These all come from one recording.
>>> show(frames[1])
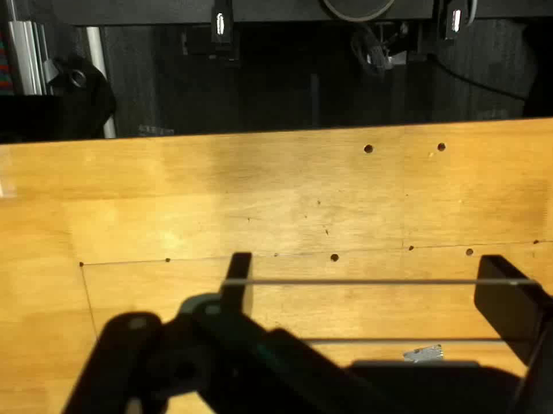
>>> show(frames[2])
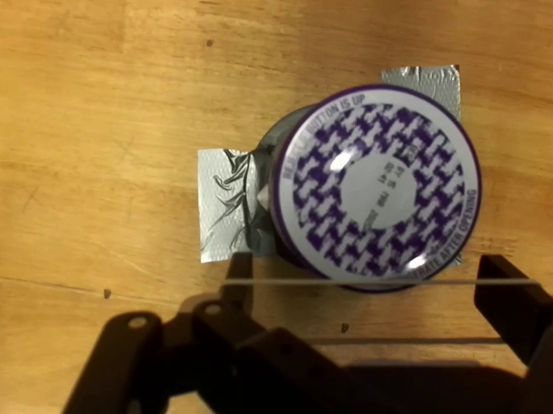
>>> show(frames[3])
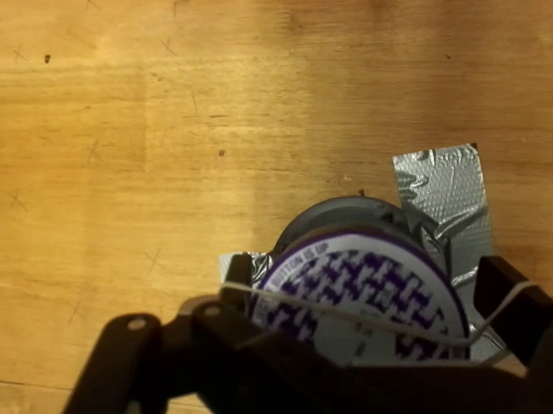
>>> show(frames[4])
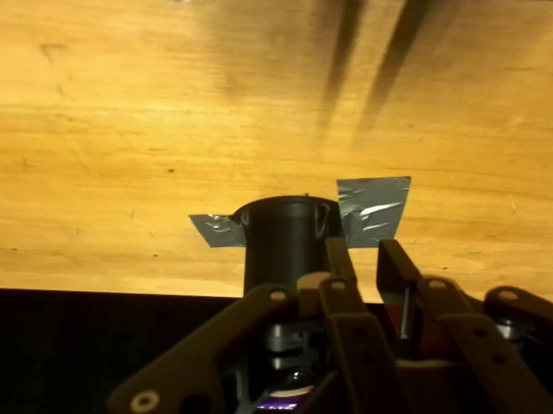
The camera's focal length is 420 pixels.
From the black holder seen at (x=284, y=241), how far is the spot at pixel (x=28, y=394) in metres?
0.708 m
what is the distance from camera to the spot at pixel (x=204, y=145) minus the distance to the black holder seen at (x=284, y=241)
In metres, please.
-0.048 m
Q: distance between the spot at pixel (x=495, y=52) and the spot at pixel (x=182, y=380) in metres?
0.181 m
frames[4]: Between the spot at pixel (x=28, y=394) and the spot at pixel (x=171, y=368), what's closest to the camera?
the spot at pixel (x=171, y=368)
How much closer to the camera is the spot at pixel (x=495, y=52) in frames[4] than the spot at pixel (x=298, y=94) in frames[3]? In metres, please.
0.085 m
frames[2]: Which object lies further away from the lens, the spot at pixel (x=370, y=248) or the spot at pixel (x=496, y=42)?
the spot at pixel (x=496, y=42)
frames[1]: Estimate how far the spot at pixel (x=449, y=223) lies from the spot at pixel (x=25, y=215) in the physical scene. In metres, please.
0.491 m
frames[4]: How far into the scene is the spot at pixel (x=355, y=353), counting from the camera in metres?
0.087 m
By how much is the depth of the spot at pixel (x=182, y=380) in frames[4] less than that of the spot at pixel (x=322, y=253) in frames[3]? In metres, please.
0.042 m
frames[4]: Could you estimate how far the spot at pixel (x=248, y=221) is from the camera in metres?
0.320 m
